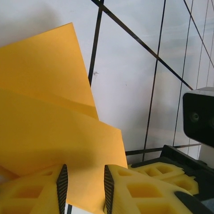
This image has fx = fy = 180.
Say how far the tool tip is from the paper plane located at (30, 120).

The distance from the fingertips to the paper plane located at (30, 120) is 4.2 cm.

